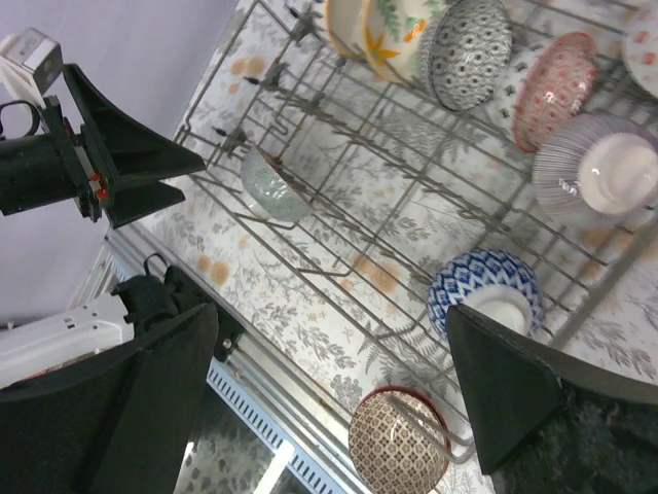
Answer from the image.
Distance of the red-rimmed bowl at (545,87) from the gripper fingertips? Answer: 37.1 centimetres.
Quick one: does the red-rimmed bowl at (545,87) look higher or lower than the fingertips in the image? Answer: Higher.
